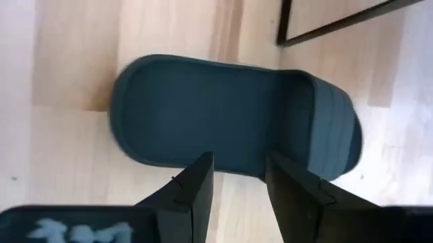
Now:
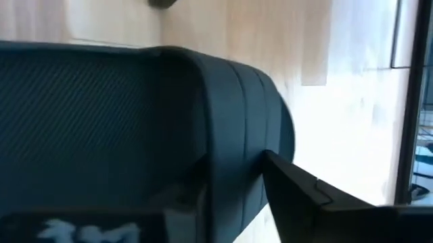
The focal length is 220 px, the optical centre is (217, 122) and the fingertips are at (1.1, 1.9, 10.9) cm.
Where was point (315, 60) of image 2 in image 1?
[382, 86]
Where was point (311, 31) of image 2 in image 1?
[382, 63]
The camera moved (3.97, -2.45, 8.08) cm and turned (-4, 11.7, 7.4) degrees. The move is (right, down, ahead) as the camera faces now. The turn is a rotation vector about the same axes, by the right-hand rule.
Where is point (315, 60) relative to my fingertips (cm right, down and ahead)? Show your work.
In image 1: (382, 86)
Lens distortion: small
Without the rotation = (382, 86) rotated by (4, -11.7, -7.4) degrees = (316, 59)
Parallax in x = 316 - 315 = 1 px, too small to triangulate
Estimated depth ≈ 22.7 cm
Right of the camera = (x - centre x) · depth / focal length = (315 - 217) · 22.7 / 220 = 10.1 cm
Down from the camera = (y - centre y) · depth / focal length = (60 - 122) · 22.7 / 220 = -6.4 cm
From the fingertips = (right, down, depth) - fingertips = (10.1, -6.4, 22.7) - (1.1, 1.9, 10.9) = (9.0, -8.3, 11.8) cm
Would the fingertips close on that exact spot? no
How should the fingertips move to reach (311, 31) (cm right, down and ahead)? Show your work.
In image 1: (382, 63)
Lens distortion: small
Without the rotation = (382, 63) rotated by (4, -11.7, -7.4) degrees = (315, 38)
Parallax in y = 38 - 31 = 7 px, too small to triangulate
Estimated depth ≈ 21.8 cm
Right of the camera ≈ 9.4 cm
Down from the camera ≈ -9.2 cm
From the fingertips = (right, down, depth) - fingertips = (9.4, -9.2, 21.8) - (1.1, 1.9, 10.9) = (8.3, -11.1, 10.9) cm
Would the fingertips close on that exact spot? no
